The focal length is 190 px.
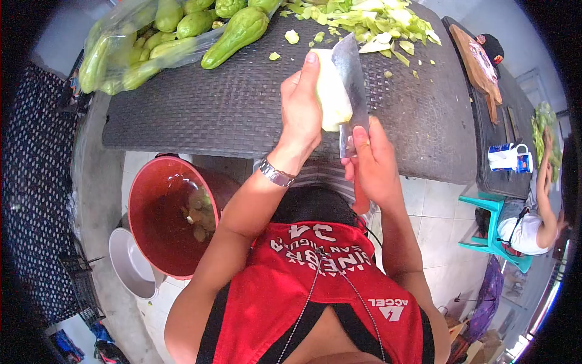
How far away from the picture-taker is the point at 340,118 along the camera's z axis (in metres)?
0.243

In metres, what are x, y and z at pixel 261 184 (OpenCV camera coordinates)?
(-0.044, 0.006, 0.289)

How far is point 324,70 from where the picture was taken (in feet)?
0.705

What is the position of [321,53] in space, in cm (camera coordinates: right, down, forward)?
(4.2, -16.8, 20.4)

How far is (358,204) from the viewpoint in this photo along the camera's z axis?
31.2 cm

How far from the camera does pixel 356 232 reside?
0.440 metres

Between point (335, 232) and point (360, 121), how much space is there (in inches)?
10.64

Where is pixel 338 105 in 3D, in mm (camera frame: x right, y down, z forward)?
(66, -103, 236)

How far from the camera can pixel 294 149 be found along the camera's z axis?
247mm

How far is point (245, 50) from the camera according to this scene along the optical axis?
1.179 feet

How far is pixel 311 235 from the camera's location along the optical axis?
1.253ft

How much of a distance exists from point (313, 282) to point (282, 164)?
16.5cm

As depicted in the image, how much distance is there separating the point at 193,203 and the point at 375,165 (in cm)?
82.2

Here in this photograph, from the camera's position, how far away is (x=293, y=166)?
0.901 ft

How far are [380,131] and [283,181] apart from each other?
16.1 cm

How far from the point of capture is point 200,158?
40.86 inches
